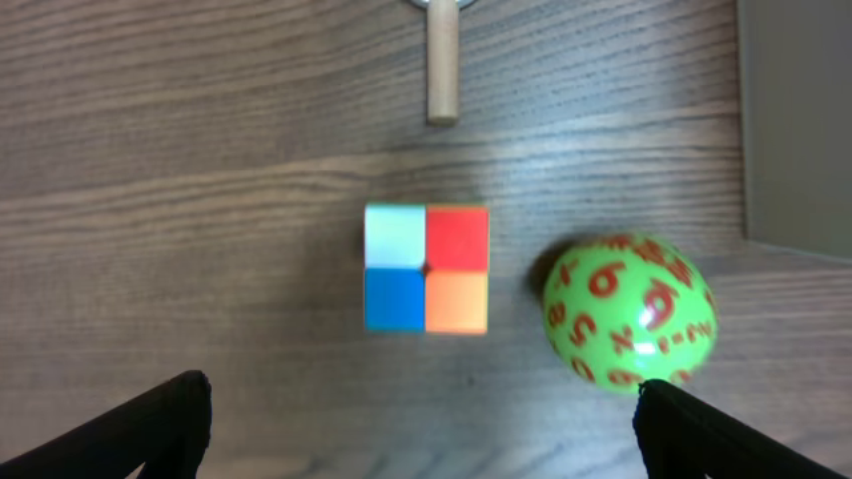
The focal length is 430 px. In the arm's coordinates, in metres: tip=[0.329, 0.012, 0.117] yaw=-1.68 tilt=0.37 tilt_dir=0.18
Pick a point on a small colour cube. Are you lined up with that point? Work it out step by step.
Small colour cube: at (424, 238)
Spot straight below the gripper: (446, 307)
Error right in the picture ~ -0.009 m
Error up in the picture ~ 0.027 m
Picture right, in the arm's axes = (cos(yaw), sin(yaw)) = (cos(-1.68), sin(-1.68)) = (-0.109, -0.994)
Picture up, in the arm's axes = (-sin(yaw), cos(yaw)) = (0.994, -0.109)
Move = error right * picture right + error up * picture up = -0.009 * (-0.109, -0.994) + 0.027 * (0.994, -0.109) = (0.028, 0.006) m
New position = tip + move = (0.329, 0.012) + (0.028, 0.006) = (0.357, 0.018) m
Distance to move = sqrt(0.028**2 + 0.006**2) = 0.029 m
Lined up (within 0.02 m)? 0.029 >= 0.02, so no
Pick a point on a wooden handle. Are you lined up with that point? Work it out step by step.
Wooden handle: at (445, 67)
Spot straight below the gripper: (446, 307)
Error right in the picture ~ -0.004 m
Error up in the picture ~ 0.102 m
Picture right, in the arm's axes = (cos(yaw), sin(yaw)) = (cos(-1.68), sin(-1.68)) = (-0.109, -0.994)
Picture up, in the arm's axes = (-sin(yaw), cos(yaw)) = (0.994, -0.109)
Move = error right * picture right + error up * picture up = -0.004 * (-0.109, -0.994) + 0.102 * (0.994, -0.109) = (0.102, -0.007) m
New position = tip + move = (0.329, 0.012) + (0.102, -0.007) = (0.431, 0.005) m
Distance to move = sqrt(0.102**2 + (-0.007)**2) = 0.102 m
Lined up (within 0.02 m)? 0.102 >= 0.02, so no
